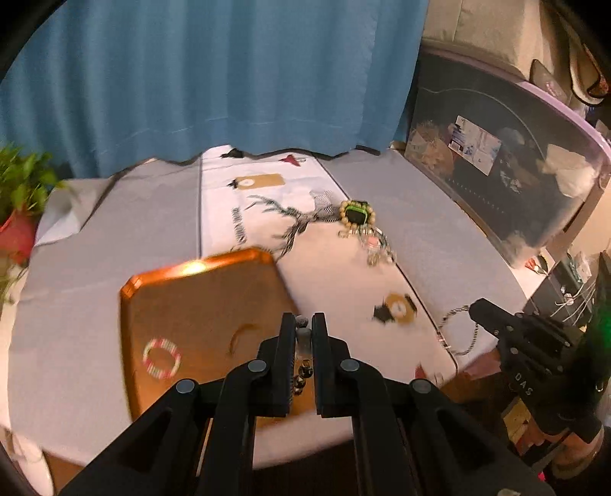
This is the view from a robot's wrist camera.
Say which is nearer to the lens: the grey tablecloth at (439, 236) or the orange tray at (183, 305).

The orange tray

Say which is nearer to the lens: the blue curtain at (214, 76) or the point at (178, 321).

The point at (178, 321)

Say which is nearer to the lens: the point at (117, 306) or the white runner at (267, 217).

The point at (117, 306)

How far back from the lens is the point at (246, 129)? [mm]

519 mm

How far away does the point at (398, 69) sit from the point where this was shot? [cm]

46.4 cm

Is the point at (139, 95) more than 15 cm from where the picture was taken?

Yes

